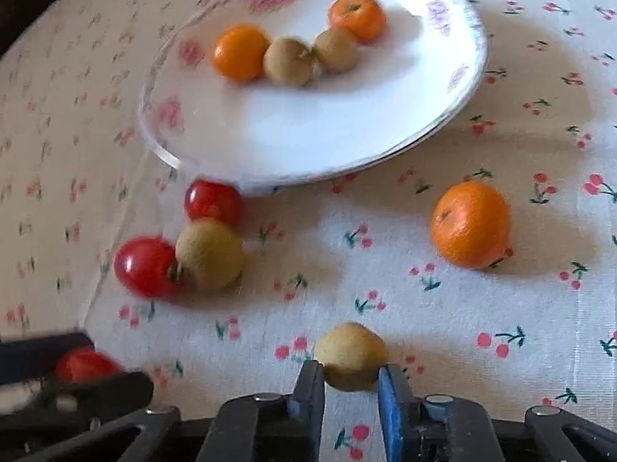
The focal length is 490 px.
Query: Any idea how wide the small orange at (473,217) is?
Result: 3.2 centimeters
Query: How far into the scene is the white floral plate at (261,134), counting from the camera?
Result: 25.1 centimeters
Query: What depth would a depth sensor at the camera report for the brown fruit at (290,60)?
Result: 24.6 centimeters
